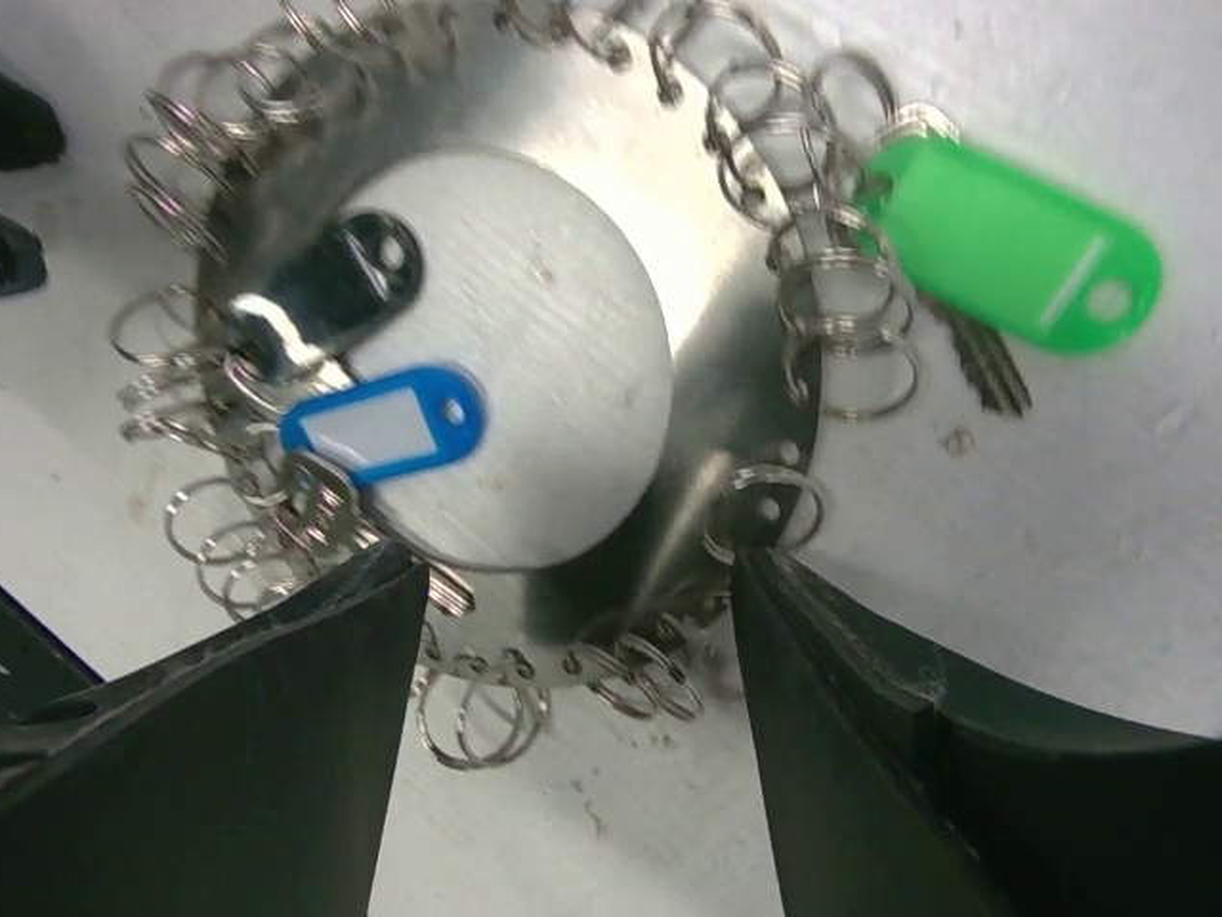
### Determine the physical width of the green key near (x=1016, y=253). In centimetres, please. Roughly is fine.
It's about 2 centimetres across.

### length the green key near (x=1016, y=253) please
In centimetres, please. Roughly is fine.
My estimate is 5 centimetres.

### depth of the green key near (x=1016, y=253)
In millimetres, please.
Looks like 127 millimetres.

